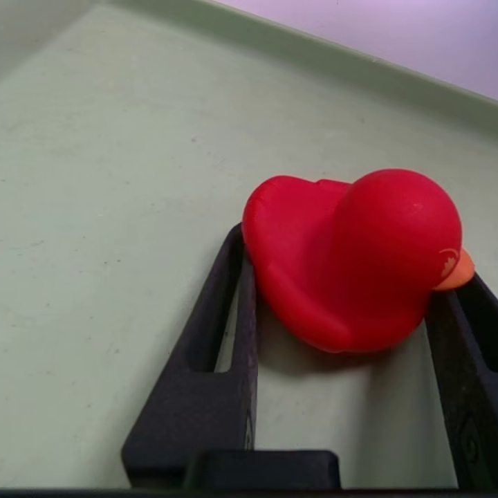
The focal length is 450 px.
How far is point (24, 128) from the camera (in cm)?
14.0
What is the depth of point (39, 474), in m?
0.09
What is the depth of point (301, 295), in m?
0.10
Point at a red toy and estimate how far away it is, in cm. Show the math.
Pixel: (355, 244)
Opposite edges: (353, 183), (364, 352)
Size in pixels = √((364 - 353)² + (352 - 183)²) = 169 px
Physical size ≈ 3.9 cm
Depth = focal length × physical size / size in pixels = 450 × 3.9 / 169 = 10.4 cm
